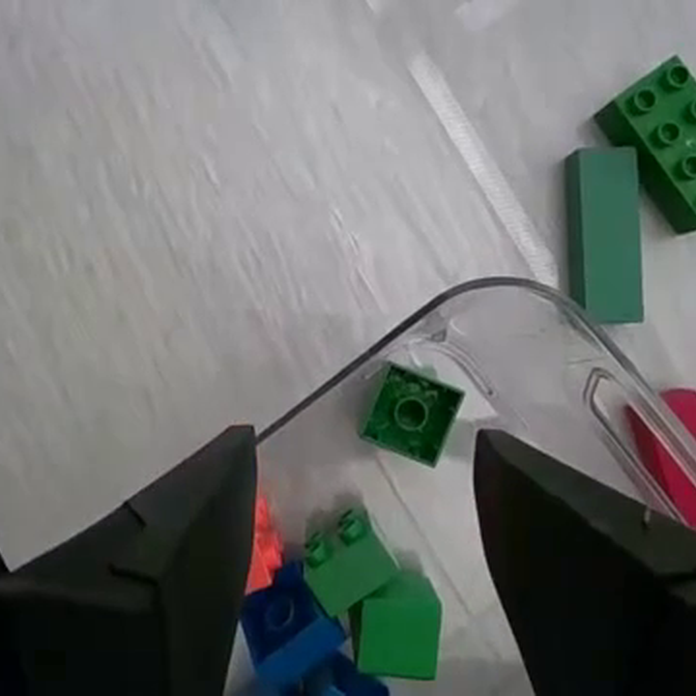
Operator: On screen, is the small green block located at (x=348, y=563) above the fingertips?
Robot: No
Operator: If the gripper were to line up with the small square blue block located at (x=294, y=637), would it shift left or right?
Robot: Left
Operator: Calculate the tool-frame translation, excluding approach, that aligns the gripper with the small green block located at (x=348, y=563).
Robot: Right by 0.3 centimetres; down by 10.7 centimetres
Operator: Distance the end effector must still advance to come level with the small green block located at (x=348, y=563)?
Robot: 10.2 centimetres
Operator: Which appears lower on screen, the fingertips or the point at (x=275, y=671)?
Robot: The point at (x=275, y=671)
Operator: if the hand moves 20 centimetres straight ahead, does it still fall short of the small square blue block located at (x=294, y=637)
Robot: No
